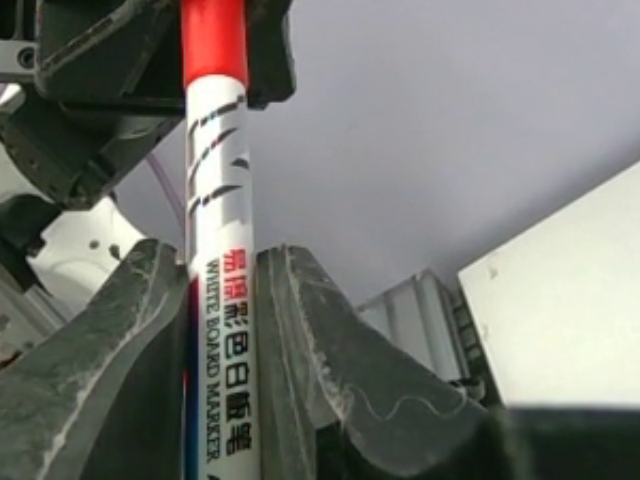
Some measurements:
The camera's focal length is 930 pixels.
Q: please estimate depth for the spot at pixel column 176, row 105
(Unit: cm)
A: Close to 23.1 centimeters.
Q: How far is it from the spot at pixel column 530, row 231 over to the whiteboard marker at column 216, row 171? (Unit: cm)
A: About 66.4 centimeters apart.
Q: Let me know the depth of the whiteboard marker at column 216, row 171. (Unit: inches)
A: Roughly 5.6 inches.
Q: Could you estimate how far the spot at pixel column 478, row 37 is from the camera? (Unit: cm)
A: 73.2 centimeters or so.
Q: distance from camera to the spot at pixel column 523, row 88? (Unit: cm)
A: Its depth is about 75.3 centimeters.
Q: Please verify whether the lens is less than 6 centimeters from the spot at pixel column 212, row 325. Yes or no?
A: No
